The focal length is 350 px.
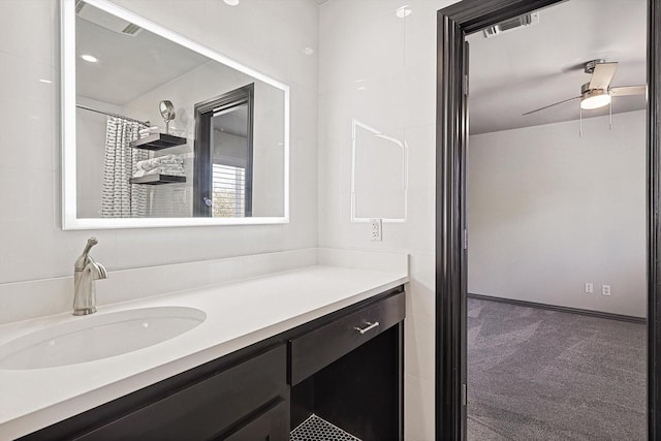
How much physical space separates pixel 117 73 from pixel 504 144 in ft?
15.9

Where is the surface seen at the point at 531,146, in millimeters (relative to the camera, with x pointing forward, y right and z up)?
(4621, 2678, 992)

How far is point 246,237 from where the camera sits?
65.5 inches

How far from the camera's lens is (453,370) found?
1.56 metres

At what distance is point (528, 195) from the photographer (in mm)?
4660

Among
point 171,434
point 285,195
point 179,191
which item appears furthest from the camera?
point 285,195

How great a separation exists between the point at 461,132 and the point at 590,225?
12.2 ft

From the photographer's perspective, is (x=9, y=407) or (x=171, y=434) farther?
(x=171, y=434)

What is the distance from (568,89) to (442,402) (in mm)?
3252

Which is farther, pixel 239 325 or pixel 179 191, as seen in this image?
pixel 179 191

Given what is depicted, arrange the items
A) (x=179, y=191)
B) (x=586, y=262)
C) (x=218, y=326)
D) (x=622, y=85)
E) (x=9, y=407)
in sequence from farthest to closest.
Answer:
1. (x=586, y=262)
2. (x=622, y=85)
3. (x=179, y=191)
4. (x=218, y=326)
5. (x=9, y=407)

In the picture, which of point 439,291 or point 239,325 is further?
point 439,291

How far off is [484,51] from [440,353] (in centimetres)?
223

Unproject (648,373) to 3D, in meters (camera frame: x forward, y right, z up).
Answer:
(1.23, 1.12, -0.54)

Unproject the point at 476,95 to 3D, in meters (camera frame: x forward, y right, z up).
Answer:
(3.49, 1.47, 1.26)

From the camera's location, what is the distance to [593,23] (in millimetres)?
2189

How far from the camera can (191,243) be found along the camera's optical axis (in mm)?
1428

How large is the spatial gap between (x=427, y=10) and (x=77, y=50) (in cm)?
145

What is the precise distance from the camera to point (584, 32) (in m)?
2.30

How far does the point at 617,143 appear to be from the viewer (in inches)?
161

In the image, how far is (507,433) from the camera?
1820 mm

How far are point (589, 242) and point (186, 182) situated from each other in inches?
186

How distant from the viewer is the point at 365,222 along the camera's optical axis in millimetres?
1847
